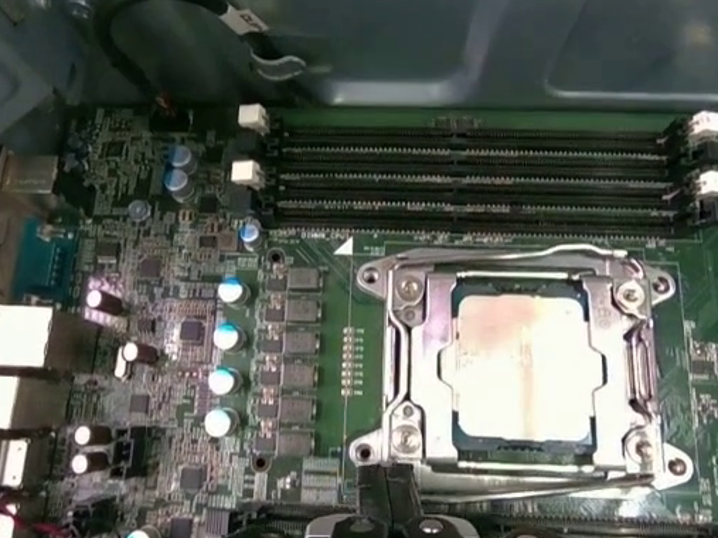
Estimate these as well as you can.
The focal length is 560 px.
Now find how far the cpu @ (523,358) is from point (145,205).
About 14 centimeters
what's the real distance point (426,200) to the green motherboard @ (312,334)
About 6 centimeters
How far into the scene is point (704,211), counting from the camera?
About 17 centimeters
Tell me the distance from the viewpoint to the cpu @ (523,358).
About 17 centimeters
